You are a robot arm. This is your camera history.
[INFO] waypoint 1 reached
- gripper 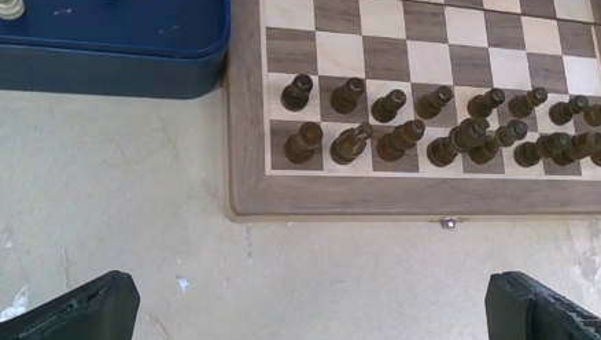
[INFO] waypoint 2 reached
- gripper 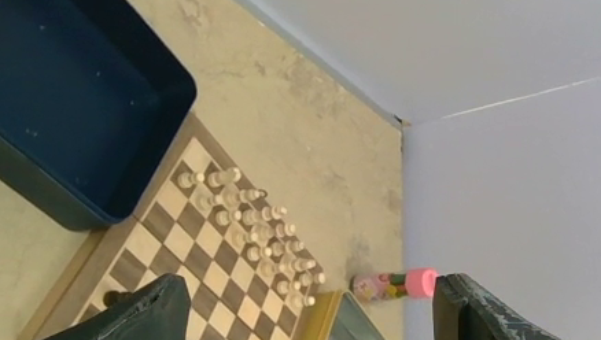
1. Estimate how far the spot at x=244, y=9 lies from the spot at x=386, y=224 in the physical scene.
approx. 43.3 centimeters
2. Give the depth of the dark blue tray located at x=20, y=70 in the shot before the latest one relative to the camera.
approx. 31.6 centimeters
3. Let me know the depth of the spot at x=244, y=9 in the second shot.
approx. 80.0 centimeters
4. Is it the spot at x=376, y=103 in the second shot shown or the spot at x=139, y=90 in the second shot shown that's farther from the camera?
the spot at x=376, y=103 in the second shot shown
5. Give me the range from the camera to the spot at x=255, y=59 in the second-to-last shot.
approx. 35.3 centimeters
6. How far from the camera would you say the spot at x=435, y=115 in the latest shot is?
approx. 112.9 centimeters
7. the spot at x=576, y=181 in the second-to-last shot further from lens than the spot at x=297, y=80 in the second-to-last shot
yes
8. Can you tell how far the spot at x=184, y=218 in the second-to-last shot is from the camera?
approx. 34.3 centimeters
